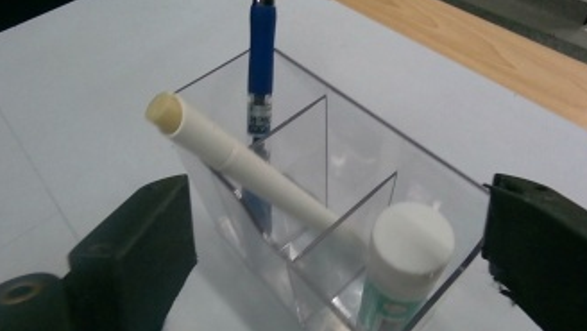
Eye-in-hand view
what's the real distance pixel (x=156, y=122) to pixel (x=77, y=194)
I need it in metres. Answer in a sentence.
In the real scene, pixel (x=156, y=122) and pixel (x=77, y=194) are separated by 0.186 metres, point to point.

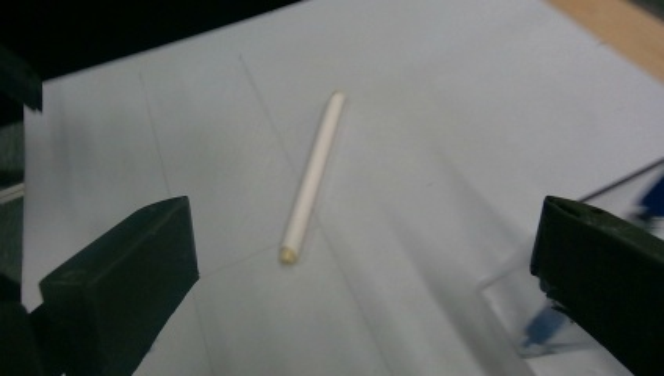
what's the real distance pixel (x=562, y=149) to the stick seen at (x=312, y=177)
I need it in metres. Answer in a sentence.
In the real scene, pixel (x=562, y=149) and the stick seen at (x=312, y=177) are separated by 0.187 metres, point to point.

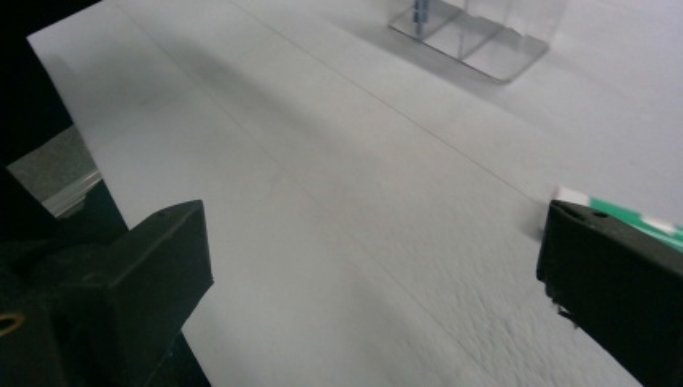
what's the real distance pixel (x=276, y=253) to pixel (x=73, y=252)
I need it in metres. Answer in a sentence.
In the real scene, pixel (x=276, y=253) and pixel (x=73, y=252) are separated by 0.180 metres, point to point.

